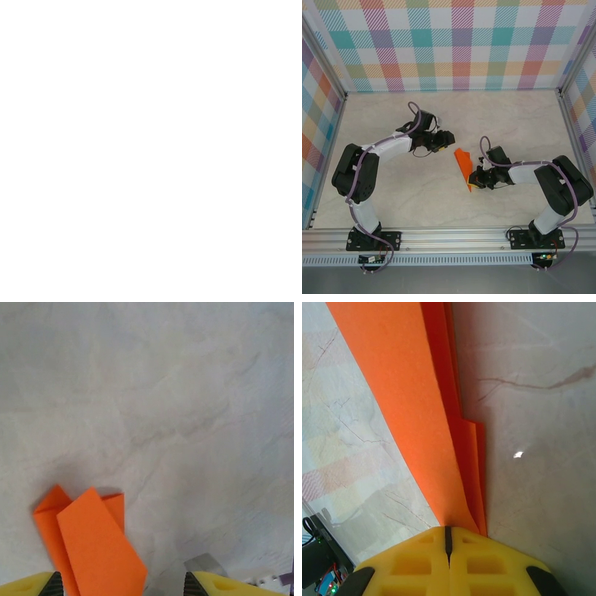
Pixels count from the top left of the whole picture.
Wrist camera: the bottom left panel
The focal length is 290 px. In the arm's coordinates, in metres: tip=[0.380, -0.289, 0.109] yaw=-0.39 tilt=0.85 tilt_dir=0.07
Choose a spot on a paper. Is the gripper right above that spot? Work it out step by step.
Paper: at (99, 557)
Spot straight below the gripper: (6, 531)
Gap right in the picture ≈ 0.054 m
Gap up in the picture ≈ -0.026 m
Picture right, in the arm's axes = (cos(yaw), sin(yaw)) = (cos(-0.39), sin(-0.39)) = (0.925, -0.380)
Picture up, in the arm's axes = (-sin(yaw), cos(yaw)) = (0.380, 0.925)
Move = gap right × picture right + gap up × picture up = 0.054 × (0.925, -0.380) + (-0.026) × (0.380, 0.925) = (0.040, -0.045) m
Target = tip + move = (0.380, -0.289) + (0.040, -0.045) = (0.420, -0.334) m
Length of the move = √(0.040² + (-0.045)²) = 0.060 m
Lined up (within 0.02 m)? 0.060 ≥ 0.02, so no
